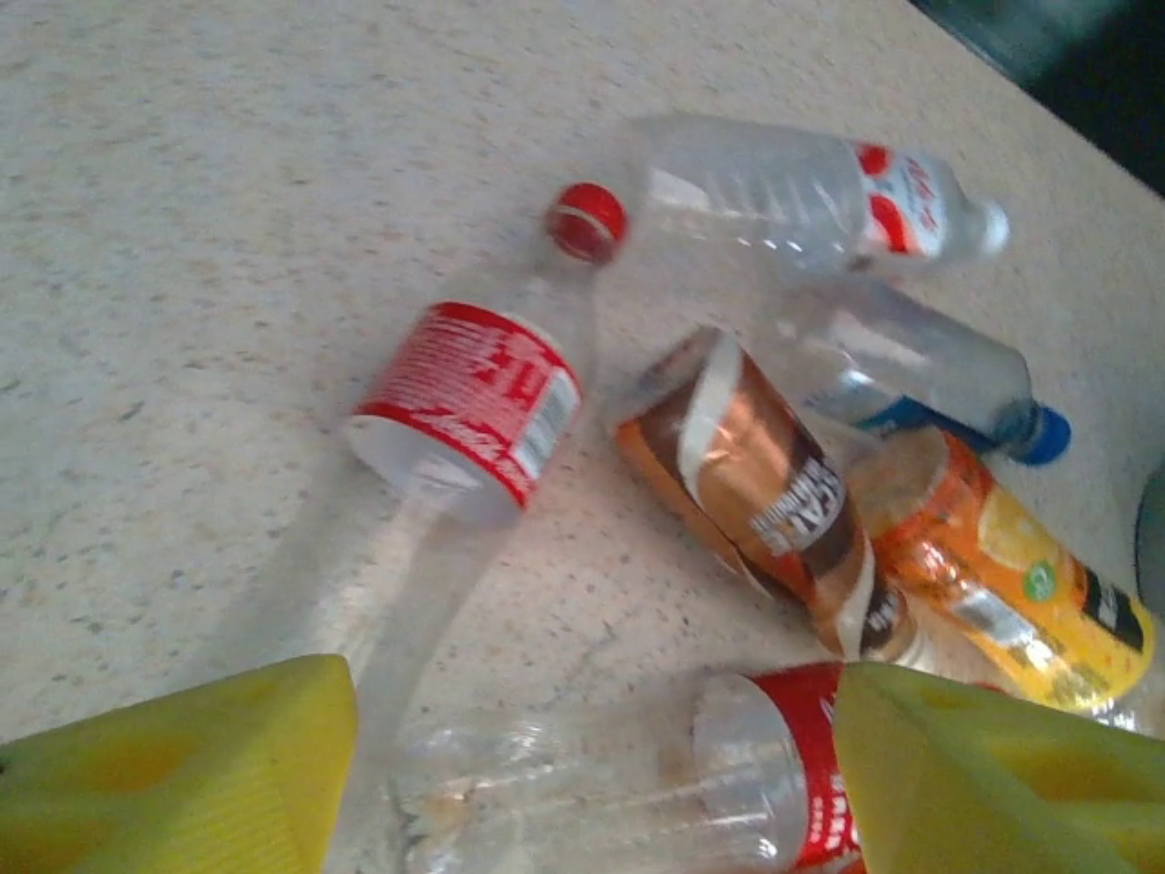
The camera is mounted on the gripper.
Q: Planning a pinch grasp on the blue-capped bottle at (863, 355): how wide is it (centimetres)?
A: 5.6 cm.
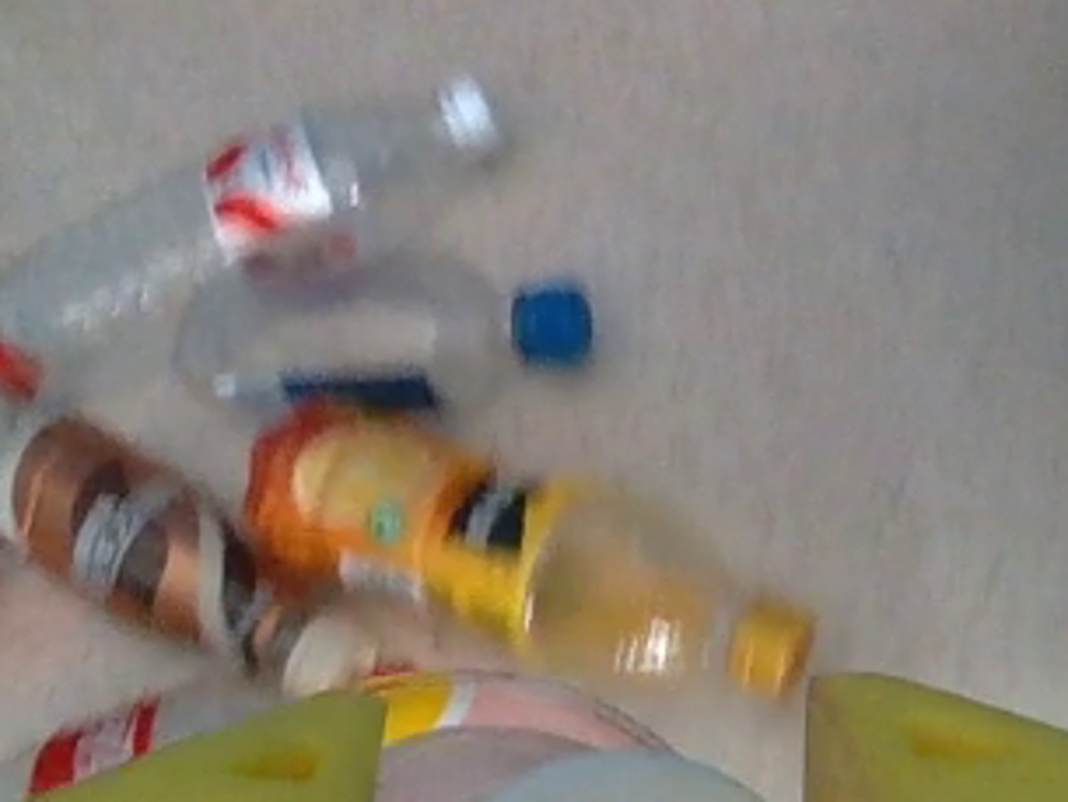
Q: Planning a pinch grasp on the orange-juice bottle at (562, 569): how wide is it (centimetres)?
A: 5.4 cm.
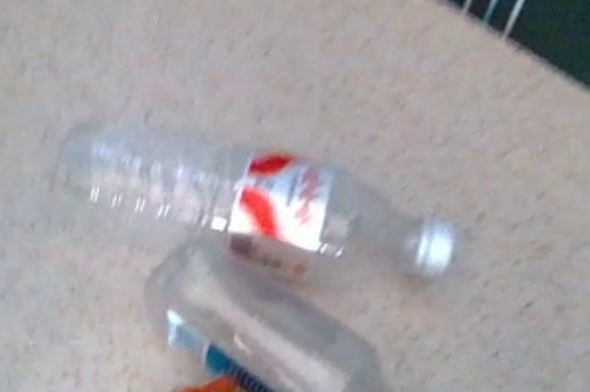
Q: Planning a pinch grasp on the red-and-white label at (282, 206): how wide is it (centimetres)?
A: 4.8 cm.
